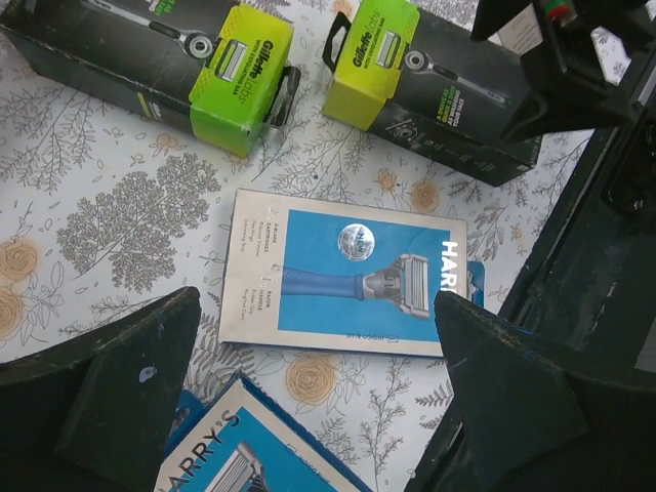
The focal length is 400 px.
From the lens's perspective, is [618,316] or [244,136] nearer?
[244,136]

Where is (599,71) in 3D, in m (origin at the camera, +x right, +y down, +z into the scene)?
(0.140, -0.090, 0.200)

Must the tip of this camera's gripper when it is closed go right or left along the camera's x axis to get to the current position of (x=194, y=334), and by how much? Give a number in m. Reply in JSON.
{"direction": "left", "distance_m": 0.044}

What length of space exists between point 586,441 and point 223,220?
296mm

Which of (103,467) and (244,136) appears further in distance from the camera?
(244,136)

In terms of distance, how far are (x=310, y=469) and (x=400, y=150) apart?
27.4 cm

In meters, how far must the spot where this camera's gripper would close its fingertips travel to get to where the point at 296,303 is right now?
0.146

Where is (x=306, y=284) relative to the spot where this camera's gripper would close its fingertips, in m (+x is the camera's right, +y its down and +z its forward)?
(-0.008, 0.008, 0.148)

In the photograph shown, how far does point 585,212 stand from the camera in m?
0.399

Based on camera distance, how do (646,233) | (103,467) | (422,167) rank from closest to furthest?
(103,467) < (422,167) < (646,233)

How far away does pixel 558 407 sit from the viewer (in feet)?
0.239

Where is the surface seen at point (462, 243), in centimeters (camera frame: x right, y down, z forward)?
(11.6, -0.5, 32.7)

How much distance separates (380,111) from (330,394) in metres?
0.232

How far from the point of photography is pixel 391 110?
0.320 metres

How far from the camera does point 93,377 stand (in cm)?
8.0

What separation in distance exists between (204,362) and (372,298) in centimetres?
13.8

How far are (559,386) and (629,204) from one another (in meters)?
0.438

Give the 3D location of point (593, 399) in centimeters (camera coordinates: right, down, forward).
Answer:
(4.4, 2.4, 6.4)

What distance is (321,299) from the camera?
0.297 meters

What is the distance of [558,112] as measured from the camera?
0.792 ft

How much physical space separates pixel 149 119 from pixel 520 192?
34.4 centimetres

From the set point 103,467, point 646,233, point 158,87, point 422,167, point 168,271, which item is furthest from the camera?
point 646,233

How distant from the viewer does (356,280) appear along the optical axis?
30.5 cm

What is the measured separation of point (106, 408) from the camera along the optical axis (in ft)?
0.279

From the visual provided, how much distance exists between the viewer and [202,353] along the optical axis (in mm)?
309

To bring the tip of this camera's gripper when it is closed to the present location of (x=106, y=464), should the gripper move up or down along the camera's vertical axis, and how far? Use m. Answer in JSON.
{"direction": "down", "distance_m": 0.028}
